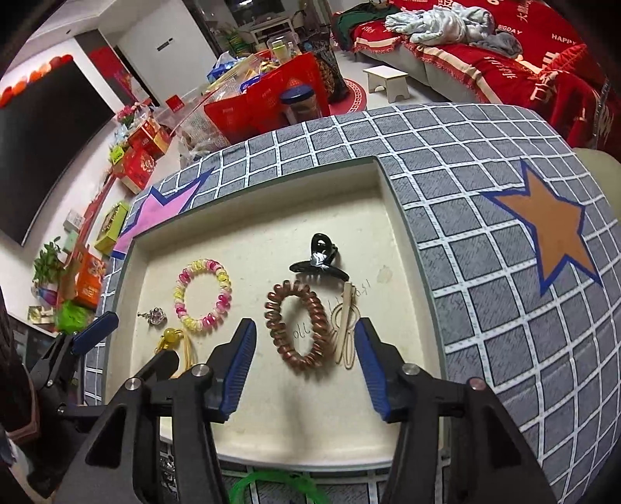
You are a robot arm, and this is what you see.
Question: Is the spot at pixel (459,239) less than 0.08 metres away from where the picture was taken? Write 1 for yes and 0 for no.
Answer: 0

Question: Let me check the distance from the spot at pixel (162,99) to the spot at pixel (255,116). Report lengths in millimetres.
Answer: 4589

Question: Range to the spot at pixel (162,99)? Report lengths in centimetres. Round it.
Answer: 311

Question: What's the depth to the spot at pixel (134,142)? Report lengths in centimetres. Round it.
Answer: 169

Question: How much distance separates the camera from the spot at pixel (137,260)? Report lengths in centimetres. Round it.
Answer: 25

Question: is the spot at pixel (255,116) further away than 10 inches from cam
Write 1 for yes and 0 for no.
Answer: 1

